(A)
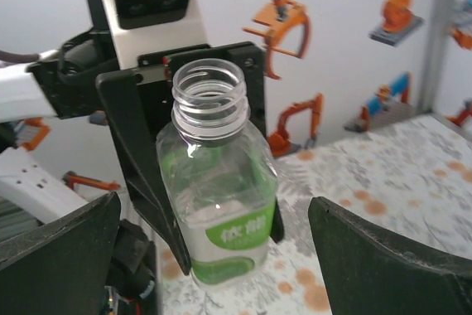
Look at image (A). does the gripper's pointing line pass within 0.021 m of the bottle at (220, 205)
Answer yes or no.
Yes.
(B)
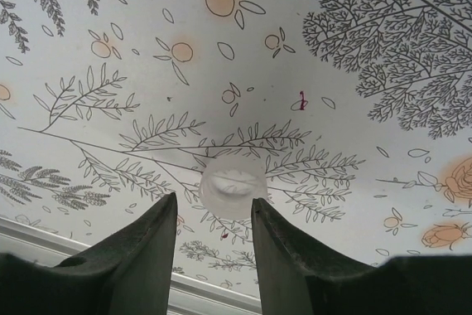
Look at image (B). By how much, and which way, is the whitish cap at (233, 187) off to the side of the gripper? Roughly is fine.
Approximately 0.01 m to the right.
